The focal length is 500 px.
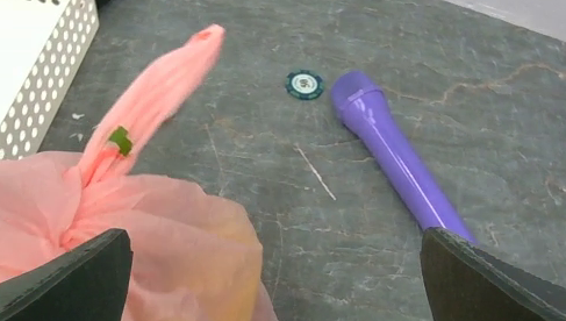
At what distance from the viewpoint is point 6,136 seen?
0.38 metres

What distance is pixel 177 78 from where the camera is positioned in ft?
0.92

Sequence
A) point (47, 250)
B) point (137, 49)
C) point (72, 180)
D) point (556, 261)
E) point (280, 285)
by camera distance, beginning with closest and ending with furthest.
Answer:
point (47, 250), point (72, 180), point (280, 285), point (556, 261), point (137, 49)

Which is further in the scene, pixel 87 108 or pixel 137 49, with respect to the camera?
pixel 137 49

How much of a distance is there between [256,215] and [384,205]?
117mm

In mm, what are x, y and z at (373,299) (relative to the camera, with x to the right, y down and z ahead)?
(74, 113, 404)

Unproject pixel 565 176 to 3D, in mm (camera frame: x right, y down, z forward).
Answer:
(281, 16, 498)

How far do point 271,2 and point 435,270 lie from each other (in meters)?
0.51

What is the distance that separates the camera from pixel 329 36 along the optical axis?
572 mm

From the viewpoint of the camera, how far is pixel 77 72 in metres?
0.50

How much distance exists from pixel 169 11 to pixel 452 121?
332 millimetres

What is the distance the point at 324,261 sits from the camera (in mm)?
419

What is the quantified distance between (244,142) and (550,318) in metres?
0.41

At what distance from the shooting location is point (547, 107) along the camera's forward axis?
1.795 feet

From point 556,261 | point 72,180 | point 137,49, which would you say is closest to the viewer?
point 72,180

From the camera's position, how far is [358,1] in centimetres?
61.2

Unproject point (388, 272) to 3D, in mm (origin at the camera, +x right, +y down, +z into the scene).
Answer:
(89, 95, 419)

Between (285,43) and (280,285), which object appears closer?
(280,285)

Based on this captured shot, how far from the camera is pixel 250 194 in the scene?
0.45m

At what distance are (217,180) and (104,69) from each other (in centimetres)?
17.5

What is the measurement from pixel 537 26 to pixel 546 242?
299mm

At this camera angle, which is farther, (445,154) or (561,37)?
(561,37)

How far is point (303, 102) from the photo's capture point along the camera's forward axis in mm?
514
